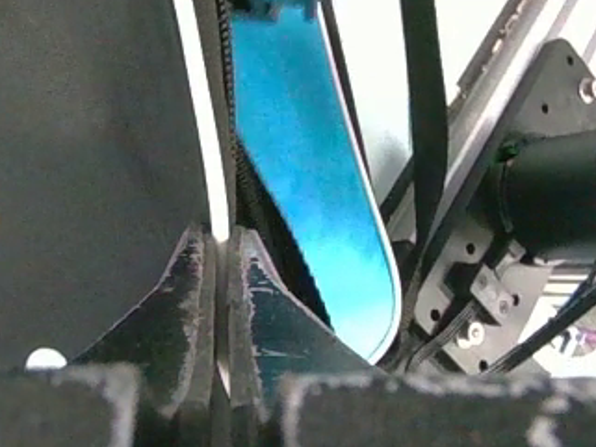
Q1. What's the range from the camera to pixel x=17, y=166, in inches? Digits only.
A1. 6.6

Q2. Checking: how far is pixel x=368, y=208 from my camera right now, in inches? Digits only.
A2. 12.3

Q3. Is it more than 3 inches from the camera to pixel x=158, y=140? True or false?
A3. true

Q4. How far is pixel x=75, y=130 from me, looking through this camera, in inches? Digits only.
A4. 6.3

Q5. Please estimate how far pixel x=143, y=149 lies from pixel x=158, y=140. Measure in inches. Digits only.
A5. 0.2

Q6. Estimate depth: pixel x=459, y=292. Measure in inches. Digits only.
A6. 14.0

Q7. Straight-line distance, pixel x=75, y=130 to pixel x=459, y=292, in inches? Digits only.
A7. 9.4

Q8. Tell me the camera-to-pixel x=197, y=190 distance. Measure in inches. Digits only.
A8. 5.7

